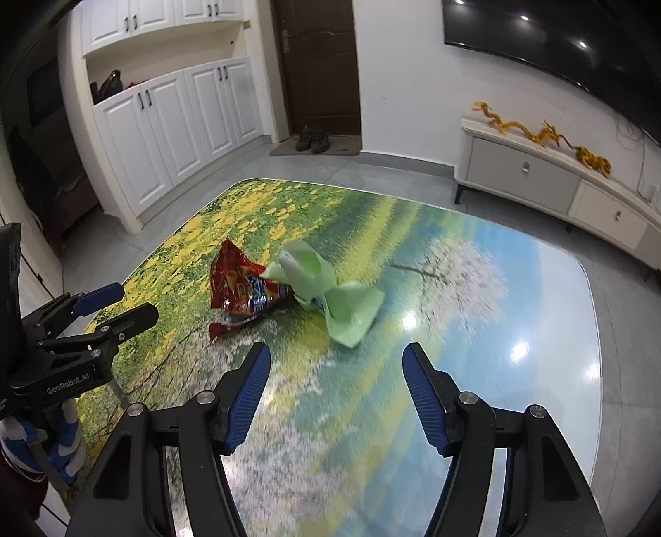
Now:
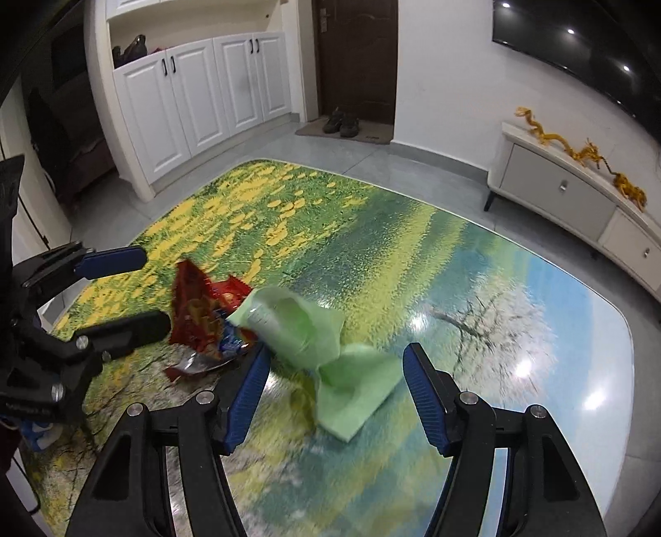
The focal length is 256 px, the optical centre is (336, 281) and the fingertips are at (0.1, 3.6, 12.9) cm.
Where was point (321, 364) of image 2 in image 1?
[326, 289]
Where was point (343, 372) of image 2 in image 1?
[342, 302]
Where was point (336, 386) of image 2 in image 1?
[337, 317]
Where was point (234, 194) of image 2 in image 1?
[236, 208]
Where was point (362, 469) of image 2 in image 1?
[365, 373]
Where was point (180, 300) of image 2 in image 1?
[220, 272]
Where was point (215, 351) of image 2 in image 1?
[246, 309]
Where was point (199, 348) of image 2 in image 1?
[233, 309]
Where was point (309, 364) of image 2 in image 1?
[319, 292]
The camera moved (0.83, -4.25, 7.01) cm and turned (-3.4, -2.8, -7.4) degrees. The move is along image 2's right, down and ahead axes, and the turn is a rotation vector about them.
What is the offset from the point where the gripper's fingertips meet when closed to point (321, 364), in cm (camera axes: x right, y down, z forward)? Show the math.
Same point in image 1: (326, 289)
Lens distortion: small
Corrected for the turn = (326, 289) rotated by (3.4, 2.8, 7.4) degrees = (339, 273)
Shift in y = 273 - 364 = -91 px
Pixels from centre = 273 - 281 = -8 px
Depth = (focal length * move down - pixels from centre * move ahead) / shift = (256 * (-4.25) - (-8) * 7.01) / (-91) = (-1088 - (-56.08)) / (-91) = -1031.92 / (-91) = 11.3 cm
Right of the camera = (x - centre x) * depth / focal length = (321 - 336) * 11.3 / 256 = -0.7 cm
Down from the camera = (y - centre y) * depth / focal length = (364 - 281) * 11.3 / 256 = 3.7 cm
From the fingertips = (right, down, depth) - fingertips = (-0.7, 3.7, 11.3) - (0.1, 3.6, 12.9) = (-0.8, 0.1, -1.6) cm
Would the fingertips close on that exact spot? yes
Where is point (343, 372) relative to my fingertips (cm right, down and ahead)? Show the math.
Same point in image 1: (342, 302)
Lens distortion: small
Corrected for the turn = (342, 302) rotated by (3.4, 2.8, 7.4) degrees = (353, 288)
Shift in y = 288 - 372 = -84 px
Pixels from centre = 288 - 281 = 7 px
Depth = (focal length * move down - pixels from centre * move ahead) / shift = (256 * (-4.25) - 7 * 7.01) / (-84) = (-1088 - 49.07) / (-84) = -1137.07 / (-84) = 13.5 cm
Right of the camera ≈ 0.4 cm
Down from the camera ≈ 5.1 cm
From the fingertips = (right, down, depth) - fingertips = (0.4, 5.1, 13.5) - (0.1, 3.6, 12.9) = (0.3, 1.5, 0.6) cm
Would the fingertips close on that exact spot? maybe
